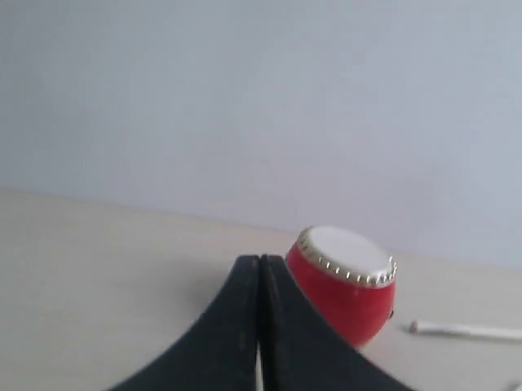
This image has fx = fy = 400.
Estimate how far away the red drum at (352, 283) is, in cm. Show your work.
Actual size ≈ 14.0 cm
Edge pixels: (301, 232), (387, 317)
Size in the image = √((387 - 301)² + (317 - 232)²) = 121 px
Distance from the camera = focal length × actual size / size in the image = 400 × 14.0 / 121 = 46.3 cm
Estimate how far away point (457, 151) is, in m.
0.746
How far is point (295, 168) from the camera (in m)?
0.714
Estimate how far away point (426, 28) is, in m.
0.646
